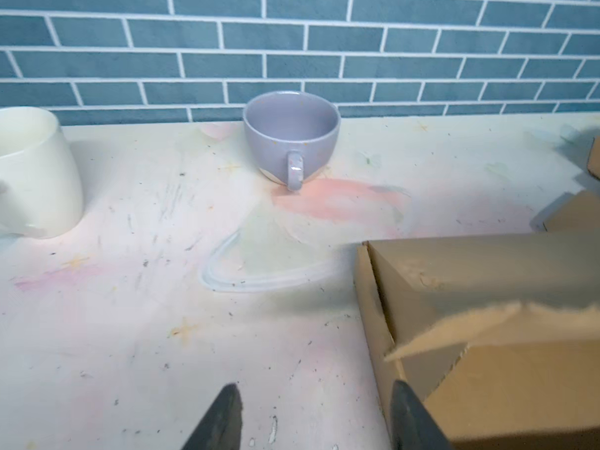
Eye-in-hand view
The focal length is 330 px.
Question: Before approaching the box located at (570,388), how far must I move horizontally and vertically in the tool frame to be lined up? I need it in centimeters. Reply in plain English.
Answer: The sideways and vertical offset from the gripper's axis to the box located at (570,388) is 21.7cm to the right and 16.3cm down.

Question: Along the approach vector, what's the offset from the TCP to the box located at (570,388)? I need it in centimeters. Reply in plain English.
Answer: The forward offset of the box located at (570,388) from the gripper's fingertips along the tool axis is 11.8cm.

